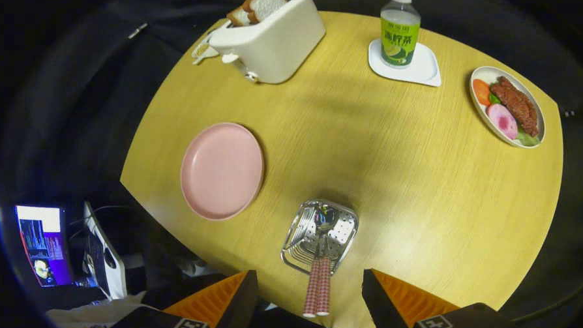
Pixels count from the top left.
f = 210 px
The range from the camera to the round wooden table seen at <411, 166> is 29.8 centimeters.
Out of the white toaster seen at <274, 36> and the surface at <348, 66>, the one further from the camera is the surface at <348, 66>.
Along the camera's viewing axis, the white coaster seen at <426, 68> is 31.8 centimeters out.
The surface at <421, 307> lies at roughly 6.9 centimeters from the camera.
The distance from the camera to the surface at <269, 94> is 42.2 centimeters.
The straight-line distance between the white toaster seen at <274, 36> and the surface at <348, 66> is 16.9 centimeters.
